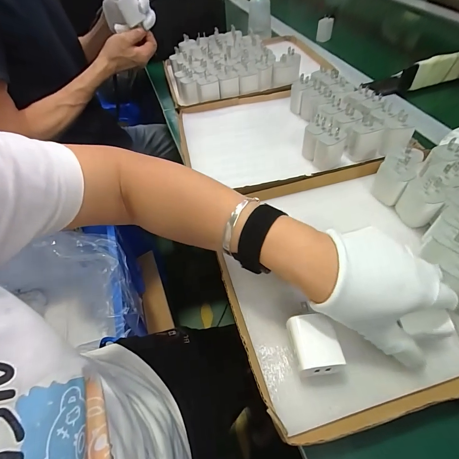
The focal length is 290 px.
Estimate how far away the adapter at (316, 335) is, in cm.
26.2
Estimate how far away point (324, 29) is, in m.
0.78
